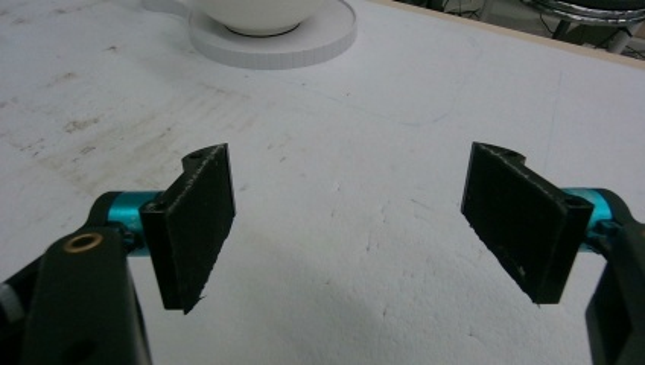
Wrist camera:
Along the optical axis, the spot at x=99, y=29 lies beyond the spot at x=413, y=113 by 85 millimeters.
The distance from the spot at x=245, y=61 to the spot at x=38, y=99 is 157 millimeters.
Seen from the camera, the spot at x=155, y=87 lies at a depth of 261 millimeters.
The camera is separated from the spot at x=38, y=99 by 247 millimeters.
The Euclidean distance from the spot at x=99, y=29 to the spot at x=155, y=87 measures 139 millimeters.
